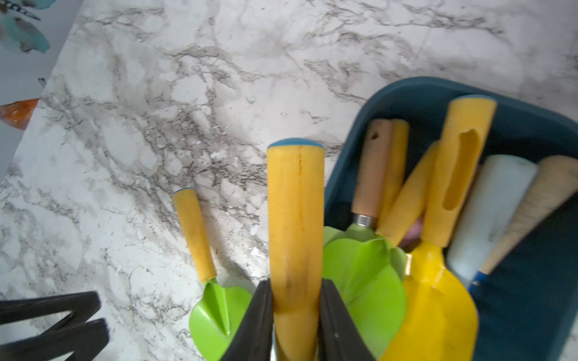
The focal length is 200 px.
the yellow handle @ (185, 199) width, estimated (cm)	2.3
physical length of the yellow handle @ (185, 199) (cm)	9.8
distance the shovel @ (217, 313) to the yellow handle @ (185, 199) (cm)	11.8
